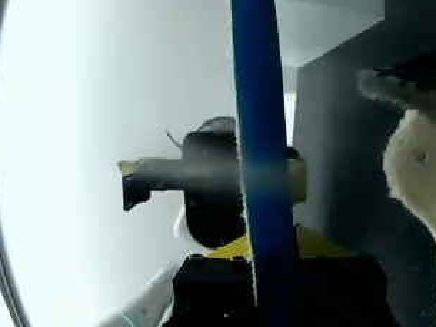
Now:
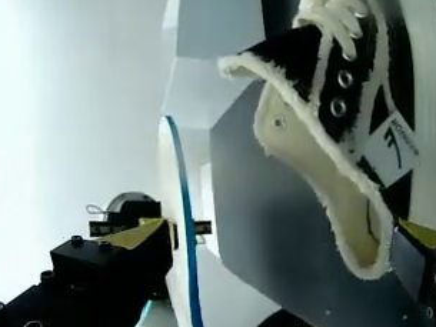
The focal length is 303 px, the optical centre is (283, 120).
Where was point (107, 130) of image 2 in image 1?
[185, 49]
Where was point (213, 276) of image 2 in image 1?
hidden
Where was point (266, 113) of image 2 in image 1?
[407, 140]
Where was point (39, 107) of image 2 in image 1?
[113, 24]
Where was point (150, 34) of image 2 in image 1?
out of view
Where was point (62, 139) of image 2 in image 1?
[135, 56]
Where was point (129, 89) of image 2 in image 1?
[212, 8]
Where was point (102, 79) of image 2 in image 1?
out of view
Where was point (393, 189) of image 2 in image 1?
out of view
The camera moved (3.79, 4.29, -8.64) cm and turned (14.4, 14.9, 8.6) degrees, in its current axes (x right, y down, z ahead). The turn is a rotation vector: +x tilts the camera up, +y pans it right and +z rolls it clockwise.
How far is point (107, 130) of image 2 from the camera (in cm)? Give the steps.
Match in image 1: (185, 49)
Lens distortion: too large to triangulate
Depth ≈ 139.1 cm
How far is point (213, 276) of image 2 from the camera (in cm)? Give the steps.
Match in image 1: hidden, so can't triangulate
Depth ≈ 147.1 cm
